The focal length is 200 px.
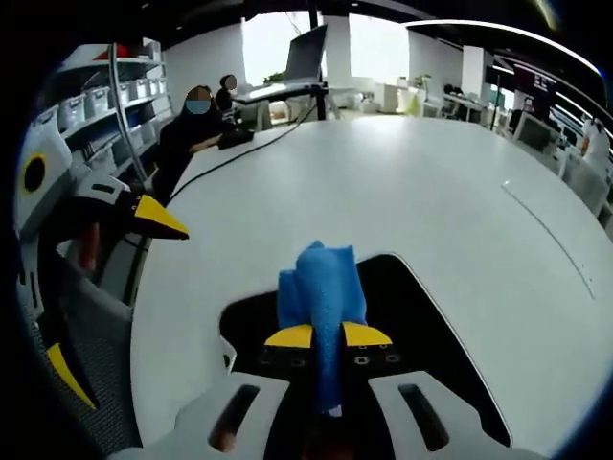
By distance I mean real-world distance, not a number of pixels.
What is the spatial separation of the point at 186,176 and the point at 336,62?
4.771m

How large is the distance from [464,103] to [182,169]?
384.7cm

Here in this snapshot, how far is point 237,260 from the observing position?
0.603 feet

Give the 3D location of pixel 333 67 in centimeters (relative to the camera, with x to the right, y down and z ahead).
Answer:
(32.3, -370.5, 334.8)

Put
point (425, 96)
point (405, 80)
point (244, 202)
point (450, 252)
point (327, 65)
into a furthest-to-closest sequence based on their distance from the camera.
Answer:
point (327, 65) > point (405, 80) > point (425, 96) > point (244, 202) > point (450, 252)

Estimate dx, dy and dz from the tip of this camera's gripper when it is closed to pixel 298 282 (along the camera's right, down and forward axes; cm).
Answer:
(-2.5, -2.5, -0.1)

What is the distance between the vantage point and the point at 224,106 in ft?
6.716

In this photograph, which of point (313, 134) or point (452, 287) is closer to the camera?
point (452, 287)

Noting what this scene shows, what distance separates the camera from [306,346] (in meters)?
0.080

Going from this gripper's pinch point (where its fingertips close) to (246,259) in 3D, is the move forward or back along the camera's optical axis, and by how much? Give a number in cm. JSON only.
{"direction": "forward", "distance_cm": 5.7}

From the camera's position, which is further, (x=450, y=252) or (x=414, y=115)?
(x=414, y=115)

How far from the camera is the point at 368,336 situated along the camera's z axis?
87mm

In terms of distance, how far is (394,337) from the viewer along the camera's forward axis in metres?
0.119

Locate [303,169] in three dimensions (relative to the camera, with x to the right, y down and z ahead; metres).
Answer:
(-0.025, -0.103, 0.304)

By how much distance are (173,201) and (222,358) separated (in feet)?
0.947

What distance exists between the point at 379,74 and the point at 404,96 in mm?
1042

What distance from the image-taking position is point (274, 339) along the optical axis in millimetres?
84

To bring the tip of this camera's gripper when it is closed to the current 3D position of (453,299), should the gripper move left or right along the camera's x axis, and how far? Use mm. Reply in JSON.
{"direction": "right", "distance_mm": 100}

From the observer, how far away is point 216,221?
22.9 cm

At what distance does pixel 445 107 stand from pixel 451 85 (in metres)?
1.435

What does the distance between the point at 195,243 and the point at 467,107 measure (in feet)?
12.799

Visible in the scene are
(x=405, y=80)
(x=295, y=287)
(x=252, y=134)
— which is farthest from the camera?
(x=405, y=80)

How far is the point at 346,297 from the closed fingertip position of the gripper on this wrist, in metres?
0.019

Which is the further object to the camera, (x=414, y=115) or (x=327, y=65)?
(x=327, y=65)

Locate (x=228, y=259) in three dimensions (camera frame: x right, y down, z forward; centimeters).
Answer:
(-9.0, 2.4, 18.6)

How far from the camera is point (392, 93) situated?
336.5 cm

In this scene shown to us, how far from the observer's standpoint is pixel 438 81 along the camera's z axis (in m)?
2.254
